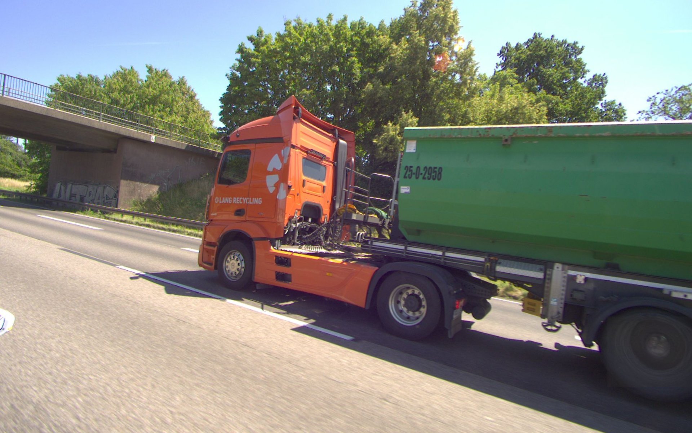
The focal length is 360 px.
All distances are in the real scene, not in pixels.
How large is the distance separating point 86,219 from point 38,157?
29.5 m

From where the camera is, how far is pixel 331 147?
6.87m

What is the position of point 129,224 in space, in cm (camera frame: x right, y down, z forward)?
(-1368, -12, 2230)

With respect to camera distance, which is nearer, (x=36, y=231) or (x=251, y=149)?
(x=251, y=149)

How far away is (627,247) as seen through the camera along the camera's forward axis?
4366 mm

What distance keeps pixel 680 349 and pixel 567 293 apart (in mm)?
1207

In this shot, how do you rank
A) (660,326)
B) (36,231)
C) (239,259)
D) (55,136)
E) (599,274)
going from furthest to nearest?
1. (55,136)
2. (36,231)
3. (239,259)
4. (599,274)
5. (660,326)

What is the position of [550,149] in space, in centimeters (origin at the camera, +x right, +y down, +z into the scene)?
(266, -97, 467)

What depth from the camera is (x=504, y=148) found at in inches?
194

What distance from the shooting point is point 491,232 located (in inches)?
202

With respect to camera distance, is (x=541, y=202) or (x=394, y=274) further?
(x=394, y=274)

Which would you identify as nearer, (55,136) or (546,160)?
(546,160)

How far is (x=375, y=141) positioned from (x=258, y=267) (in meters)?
3.96

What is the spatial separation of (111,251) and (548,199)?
1116cm

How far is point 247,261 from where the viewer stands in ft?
23.7

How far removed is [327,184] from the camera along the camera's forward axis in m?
6.79

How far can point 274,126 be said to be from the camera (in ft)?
23.7

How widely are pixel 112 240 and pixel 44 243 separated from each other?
2.80 meters

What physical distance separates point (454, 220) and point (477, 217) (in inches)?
12.9

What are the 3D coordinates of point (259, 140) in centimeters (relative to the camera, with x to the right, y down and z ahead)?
(-178, -166, 718)

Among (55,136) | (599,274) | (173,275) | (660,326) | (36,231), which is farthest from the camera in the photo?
(55,136)

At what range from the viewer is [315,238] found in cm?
744

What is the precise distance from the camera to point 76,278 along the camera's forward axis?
255 inches
